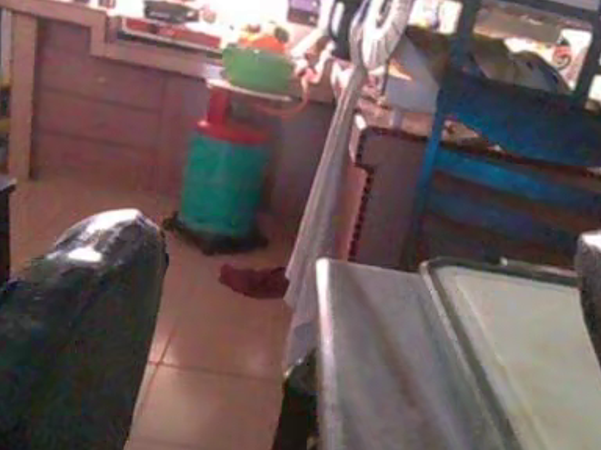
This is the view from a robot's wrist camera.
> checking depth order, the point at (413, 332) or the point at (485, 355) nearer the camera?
point at (485, 355)
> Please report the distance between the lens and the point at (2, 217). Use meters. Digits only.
1.318
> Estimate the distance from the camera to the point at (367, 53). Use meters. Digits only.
1.221
